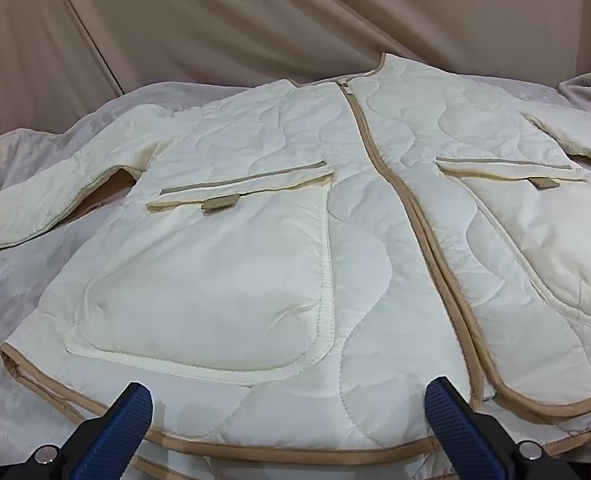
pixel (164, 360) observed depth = 6 in
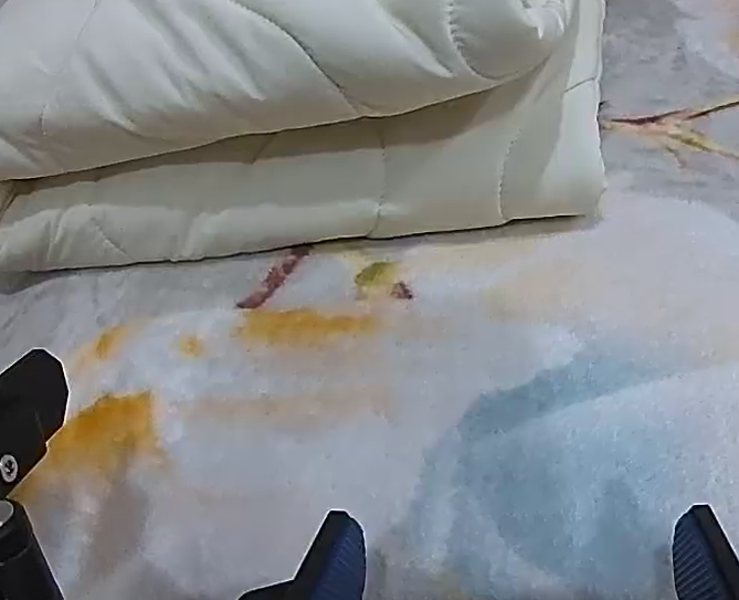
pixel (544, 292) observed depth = 8 in
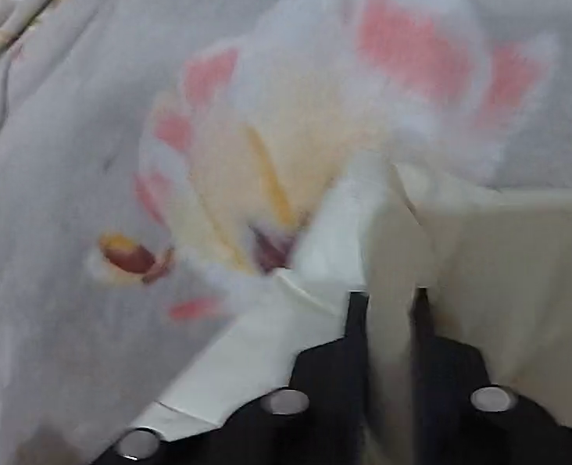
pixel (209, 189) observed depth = 9 in
